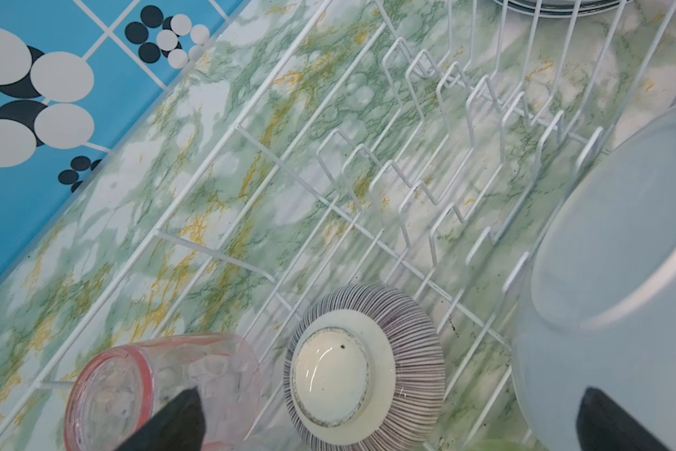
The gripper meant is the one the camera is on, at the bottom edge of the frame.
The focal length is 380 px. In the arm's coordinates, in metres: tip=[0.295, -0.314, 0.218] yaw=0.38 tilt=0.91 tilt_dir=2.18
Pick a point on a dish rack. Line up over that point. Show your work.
Dish rack: pixel (434, 190)
Where the gripper would land: (467, 382)
Gap right in the image: about -0.015 m
Gap up in the image: about 0.141 m
Image right, in the arm's axes = (cos(yaw), sin(yaw)) = (cos(0.38), sin(0.38)) = (0.929, 0.371)
Image up, in the arm's axes = (-sin(yaw), cos(yaw)) = (-0.371, 0.929)
Move = gap right * image right + gap up * image up = -0.015 * (0.929, 0.371) + 0.141 * (-0.371, 0.929) = (-0.066, 0.125) m
Goal = tip + move = (0.295, -0.314) + (-0.066, 0.125) = (0.229, -0.189) m
Distance to move = sqrt((-0.066)^2 + 0.125^2) = 0.141 m
Lined up before moving (within 0.02 m)? 0.141 >= 0.02, so no
